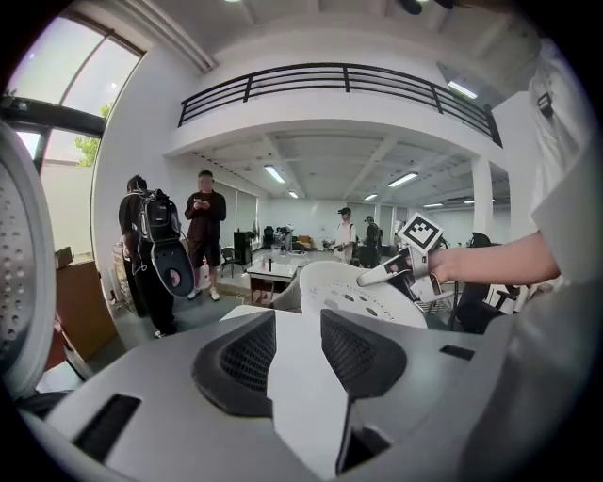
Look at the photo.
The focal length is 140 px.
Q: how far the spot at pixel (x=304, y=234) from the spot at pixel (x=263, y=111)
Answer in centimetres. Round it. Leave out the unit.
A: 416
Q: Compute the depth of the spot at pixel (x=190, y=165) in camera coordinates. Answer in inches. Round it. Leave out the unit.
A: 96
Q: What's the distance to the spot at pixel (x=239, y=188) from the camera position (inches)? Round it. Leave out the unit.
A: 174
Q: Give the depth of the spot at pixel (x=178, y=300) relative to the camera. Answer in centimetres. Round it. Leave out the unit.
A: 157
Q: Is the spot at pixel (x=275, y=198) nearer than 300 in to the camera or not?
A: yes
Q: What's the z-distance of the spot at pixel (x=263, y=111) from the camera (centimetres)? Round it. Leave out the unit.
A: 141
